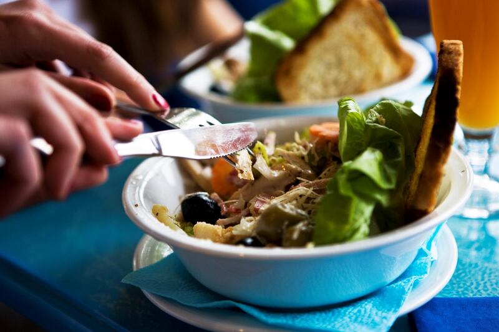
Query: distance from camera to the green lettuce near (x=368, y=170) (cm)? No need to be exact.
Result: 38 cm
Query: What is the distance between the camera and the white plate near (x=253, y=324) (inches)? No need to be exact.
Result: 15 in
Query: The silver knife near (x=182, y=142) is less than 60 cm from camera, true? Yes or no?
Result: Yes
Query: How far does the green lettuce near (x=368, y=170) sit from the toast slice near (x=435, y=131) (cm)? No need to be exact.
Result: 4 cm
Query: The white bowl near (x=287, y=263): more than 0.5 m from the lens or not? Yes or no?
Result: No
